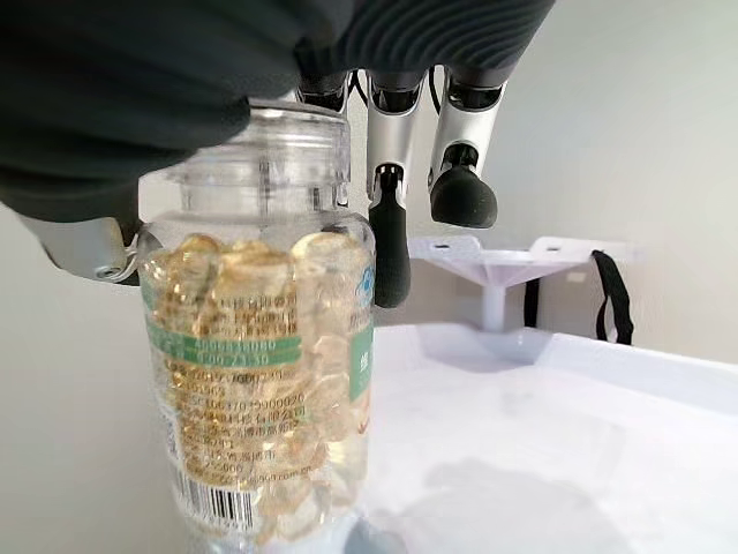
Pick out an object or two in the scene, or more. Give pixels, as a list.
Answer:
- bottle [260,371]

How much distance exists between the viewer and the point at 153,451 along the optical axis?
0.561m
